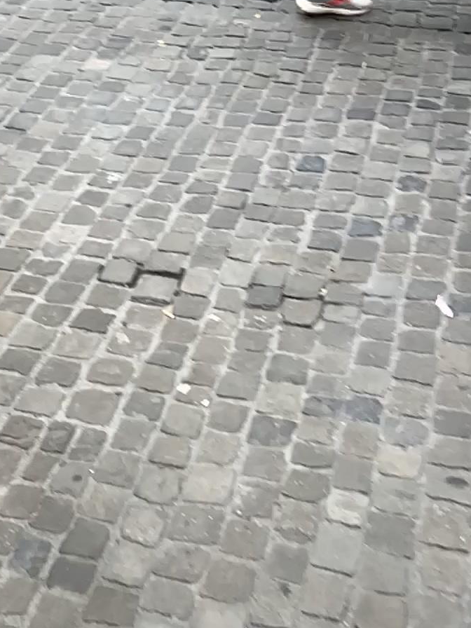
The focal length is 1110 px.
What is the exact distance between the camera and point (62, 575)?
7.18 ft

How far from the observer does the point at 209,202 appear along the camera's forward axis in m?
3.25

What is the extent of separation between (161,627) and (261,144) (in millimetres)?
1815

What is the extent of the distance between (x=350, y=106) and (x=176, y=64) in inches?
27.0

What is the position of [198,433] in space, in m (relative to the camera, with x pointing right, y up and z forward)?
(-0.08, -0.26, 2.50)

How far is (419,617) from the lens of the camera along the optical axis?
211 cm

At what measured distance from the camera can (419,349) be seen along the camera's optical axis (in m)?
2.72

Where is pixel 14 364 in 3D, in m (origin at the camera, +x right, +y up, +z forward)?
(-0.53, -0.12, 2.68)

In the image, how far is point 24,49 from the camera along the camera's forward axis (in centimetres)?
411

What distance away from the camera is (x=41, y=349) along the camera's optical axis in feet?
8.94

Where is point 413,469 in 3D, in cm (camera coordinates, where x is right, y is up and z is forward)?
(38, -33, 241)

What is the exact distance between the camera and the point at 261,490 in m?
2.37

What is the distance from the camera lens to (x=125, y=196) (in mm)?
3272

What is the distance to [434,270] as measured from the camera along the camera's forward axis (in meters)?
2.97
